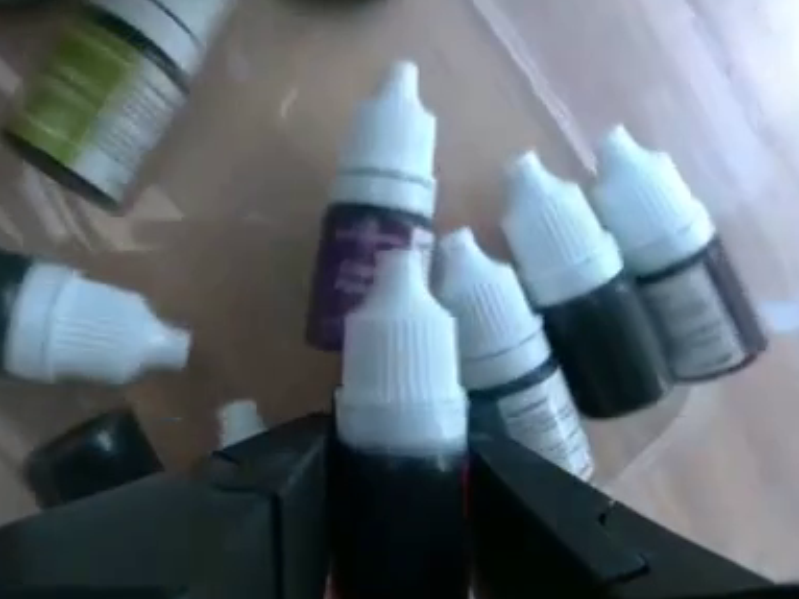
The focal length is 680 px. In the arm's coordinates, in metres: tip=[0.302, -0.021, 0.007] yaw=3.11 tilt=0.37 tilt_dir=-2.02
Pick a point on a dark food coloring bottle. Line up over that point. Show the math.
Dark food coloring bottle: pixel (397, 497)
Going straight down, the gripper lands at: (400, 442)
Offset right in the image ≈ -0.006 m
Offset up in the image ≈ -0.002 m
Image right, in the arm's axes = (cos(yaw), sin(yaw)) = (cos(3.11), sin(3.11)) = (-1.000, 0.032)
Image up, in the arm's axes = (-sin(yaw), cos(yaw)) = (-0.032, -1.000)
Move = offset right × image right + offset up × image up = -0.006 × (-1.000, 0.032) + (-0.002) × (-0.032, -1.000) = (0.006, 0.002) m
New position = tip + move = (0.302, -0.021) + (0.006, 0.002) = (0.308, -0.019) m
Length of the move = √(0.006² + 0.002²) = 0.006 m
Lined up already (within 0.02 m)? 0.006 < 0.02, so yes
